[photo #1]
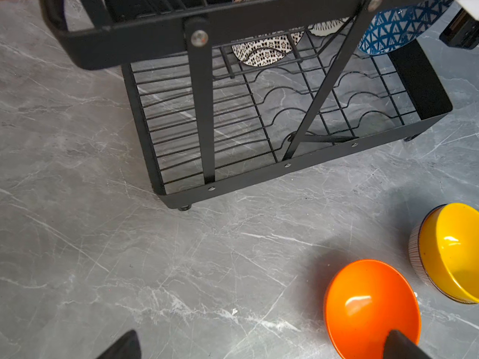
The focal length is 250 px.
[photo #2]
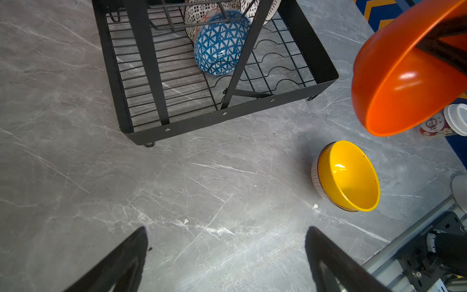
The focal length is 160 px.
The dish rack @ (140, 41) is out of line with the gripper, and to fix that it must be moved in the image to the right.
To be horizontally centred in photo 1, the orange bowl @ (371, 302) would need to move left.
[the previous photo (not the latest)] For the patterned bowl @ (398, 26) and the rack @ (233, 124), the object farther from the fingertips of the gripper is the patterned bowl.
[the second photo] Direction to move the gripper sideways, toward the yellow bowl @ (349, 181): right.
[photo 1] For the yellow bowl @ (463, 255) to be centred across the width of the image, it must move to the left.
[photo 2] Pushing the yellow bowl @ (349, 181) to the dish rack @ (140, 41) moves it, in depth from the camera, closer
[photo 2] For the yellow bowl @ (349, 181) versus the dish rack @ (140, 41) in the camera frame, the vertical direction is down.
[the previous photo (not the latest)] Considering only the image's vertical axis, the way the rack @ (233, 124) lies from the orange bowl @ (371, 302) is up.
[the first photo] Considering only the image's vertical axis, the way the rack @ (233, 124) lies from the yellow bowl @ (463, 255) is up.
